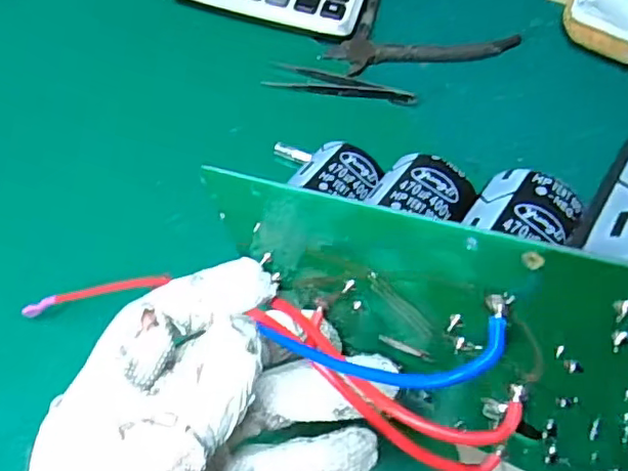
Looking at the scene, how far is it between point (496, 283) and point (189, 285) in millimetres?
100

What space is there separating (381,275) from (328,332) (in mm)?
27

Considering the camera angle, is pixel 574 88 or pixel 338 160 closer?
pixel 338 160

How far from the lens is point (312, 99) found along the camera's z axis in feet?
1.437

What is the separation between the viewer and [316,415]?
196mm

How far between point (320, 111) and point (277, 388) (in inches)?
10.84

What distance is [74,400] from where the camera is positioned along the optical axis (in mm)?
168

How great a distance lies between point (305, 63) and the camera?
1.488 feet

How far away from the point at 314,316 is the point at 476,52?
337 mm

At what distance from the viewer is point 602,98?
463mm

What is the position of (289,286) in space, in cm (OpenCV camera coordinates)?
(-0.9, 1.9, 22.0)

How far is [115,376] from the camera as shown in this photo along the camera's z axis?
172 mm

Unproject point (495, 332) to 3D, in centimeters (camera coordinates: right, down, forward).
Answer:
(4.4, 2.4, 14.8)

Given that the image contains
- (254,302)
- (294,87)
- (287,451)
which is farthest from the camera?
(294,87)

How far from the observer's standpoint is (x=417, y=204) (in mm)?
193

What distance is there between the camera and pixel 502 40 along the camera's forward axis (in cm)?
47.9

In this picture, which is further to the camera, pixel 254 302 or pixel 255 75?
pixel 255 75

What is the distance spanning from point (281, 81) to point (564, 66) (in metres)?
0.222

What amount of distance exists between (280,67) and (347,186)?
0.262 meters

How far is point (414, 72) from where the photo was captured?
0.457 m

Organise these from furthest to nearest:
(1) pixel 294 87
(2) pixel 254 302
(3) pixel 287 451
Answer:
(1) pixel 294 87, (2) pixel 254 302, (3) pixel 287 451

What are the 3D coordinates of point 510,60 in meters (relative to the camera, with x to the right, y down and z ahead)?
(0.153, -0.136, 0.472)

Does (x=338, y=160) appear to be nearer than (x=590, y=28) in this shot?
Yes
